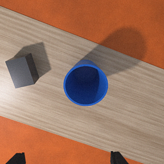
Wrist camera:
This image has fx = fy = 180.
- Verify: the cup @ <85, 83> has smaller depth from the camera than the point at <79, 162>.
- yes
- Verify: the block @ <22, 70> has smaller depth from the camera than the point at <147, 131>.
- yes
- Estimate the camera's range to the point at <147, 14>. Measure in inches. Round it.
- 12 inches
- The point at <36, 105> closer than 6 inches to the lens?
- no
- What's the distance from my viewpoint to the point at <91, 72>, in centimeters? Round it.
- 35 centimeters
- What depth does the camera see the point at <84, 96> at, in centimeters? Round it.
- 31 centimeters
